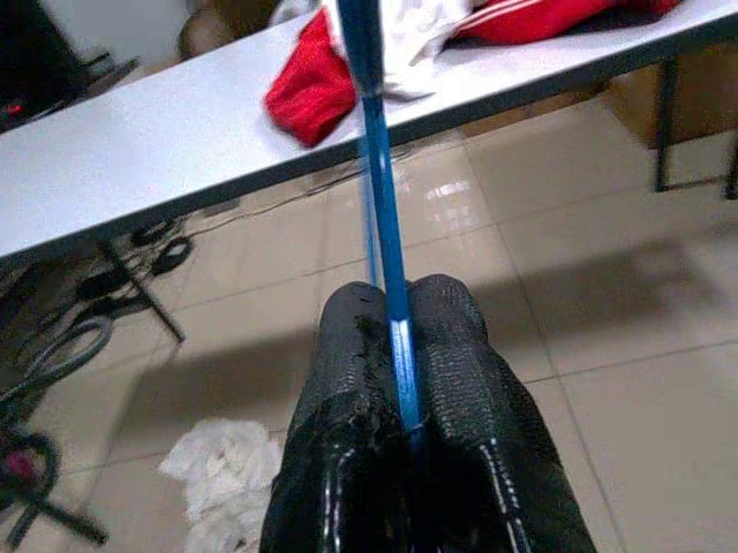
Which lies at the greater depth: the spot at pixel [564, 416] or the spot at pixel [103, 527]?
Answer: I'd go with the spot at pixel [103, 527].
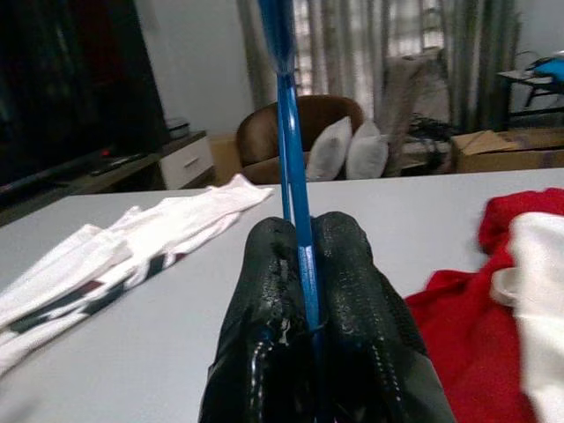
Which lies at the greater depth: the spot at pixel [386, 160] or the spot at pixel [226, 206]?
Answer: I'd go with the spot at pixel [386, 160].
